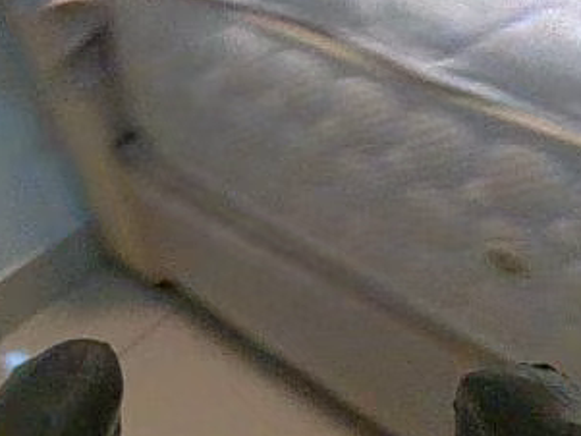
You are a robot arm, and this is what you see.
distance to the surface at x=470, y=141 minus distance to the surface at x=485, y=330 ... -7.9 cm
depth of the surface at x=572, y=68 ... 46.8 cm
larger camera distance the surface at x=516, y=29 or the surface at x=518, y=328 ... the surface at x=518, y=328
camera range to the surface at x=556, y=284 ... 52.0 cm
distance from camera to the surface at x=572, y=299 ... 51.7 cm
